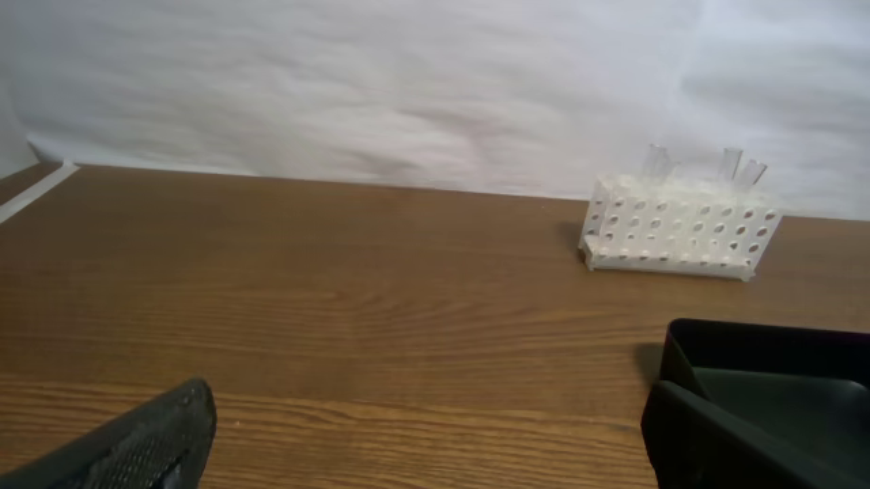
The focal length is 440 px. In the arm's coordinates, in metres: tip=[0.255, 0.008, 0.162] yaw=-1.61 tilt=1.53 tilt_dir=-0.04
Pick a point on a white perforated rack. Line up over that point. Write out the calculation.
White perforated rack: at (677, 226)
Spot straight below the gripper: below the picture
Gap right in the picture ≈ 0.243 m
Gap up in the picture ≈ 0.354 m
Picture right, in the arm's axes = (cos(yaw), sin(yaw)) = (cos(-1.61), sin(-1.61)) = (-0.039, -0.999)
Picture up, in the arm's axes = (-sin(yaw), cos(yaw)) = (0.999, -0.039)
Move = gap right × picture right + gap up × picture up = 0.243 × (-0.039, -0.999) + 0.354 × (0.999, -0.039) = (0.344, -0.257) m
New position = tip + move = (0.255, 0.008) + (0.344, -0.257) = (0.599, -0.249) m
Distance to move = √(0.344² + (-0.257)²) = 0.429 m
Already lined up (within 0.02 m)? 0.429 ≥ 0.02, so no
